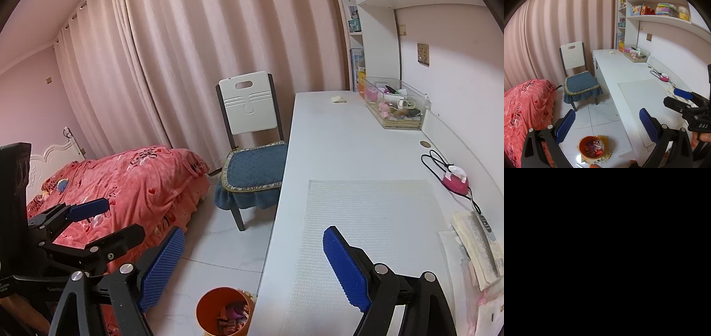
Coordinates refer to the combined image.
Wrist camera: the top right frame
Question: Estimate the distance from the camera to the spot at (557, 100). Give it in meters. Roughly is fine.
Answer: 1.20 meters

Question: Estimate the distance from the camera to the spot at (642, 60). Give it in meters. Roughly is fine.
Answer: 0.76 meters

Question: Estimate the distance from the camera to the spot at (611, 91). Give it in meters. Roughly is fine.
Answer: 0.44 meters

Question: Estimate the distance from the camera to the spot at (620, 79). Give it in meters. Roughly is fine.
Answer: 0.53 meters

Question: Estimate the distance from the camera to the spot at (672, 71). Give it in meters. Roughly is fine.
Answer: 0.49 meters

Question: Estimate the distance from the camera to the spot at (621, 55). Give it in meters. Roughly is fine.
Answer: 0.91 meters

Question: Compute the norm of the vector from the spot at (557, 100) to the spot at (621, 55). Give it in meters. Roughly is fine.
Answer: 1.25 meters

